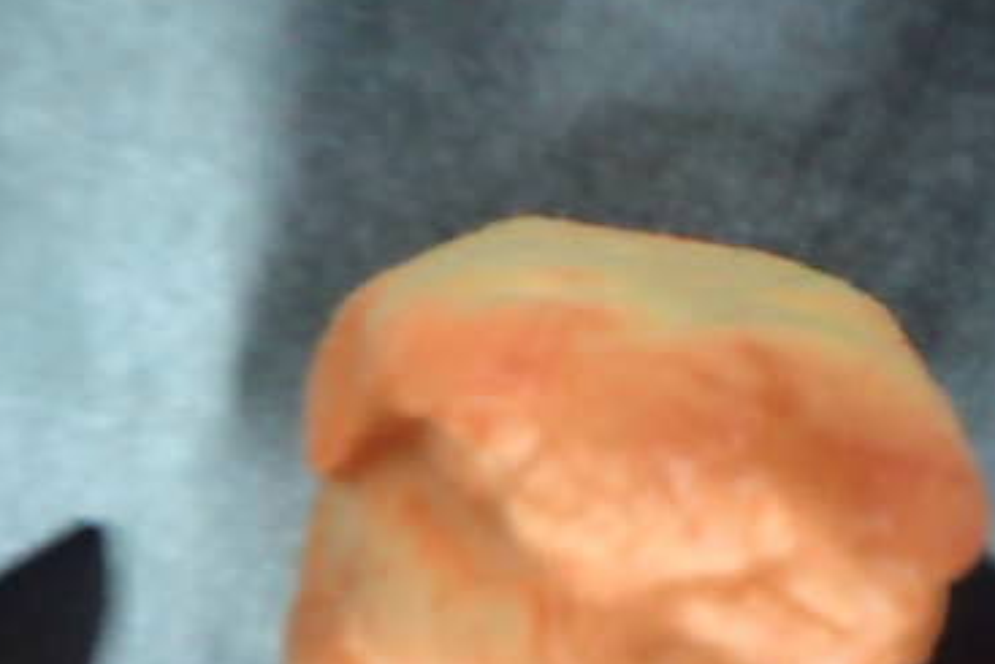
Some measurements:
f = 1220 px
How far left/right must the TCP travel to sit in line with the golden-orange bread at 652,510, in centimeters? right: 1.1cm
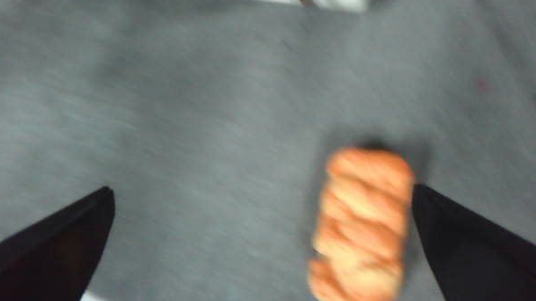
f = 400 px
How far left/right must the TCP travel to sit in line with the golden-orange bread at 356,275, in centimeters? right: 5.8cm
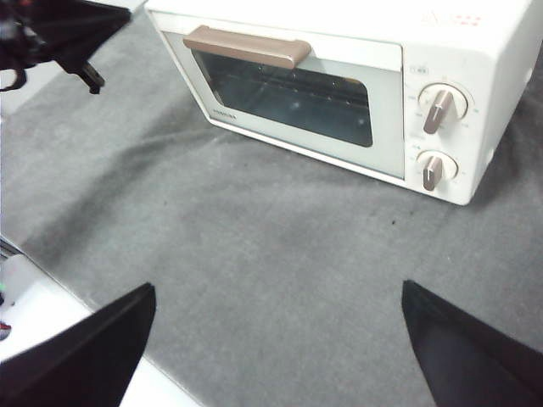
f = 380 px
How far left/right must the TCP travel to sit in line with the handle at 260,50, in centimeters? left: 1.6cm
